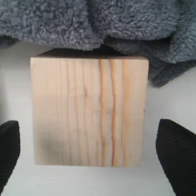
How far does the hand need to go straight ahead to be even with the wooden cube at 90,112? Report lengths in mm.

About 23 mm.

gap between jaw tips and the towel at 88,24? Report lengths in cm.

Around 6.7 cm, I'd say.

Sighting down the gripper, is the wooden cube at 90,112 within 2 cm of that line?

yep

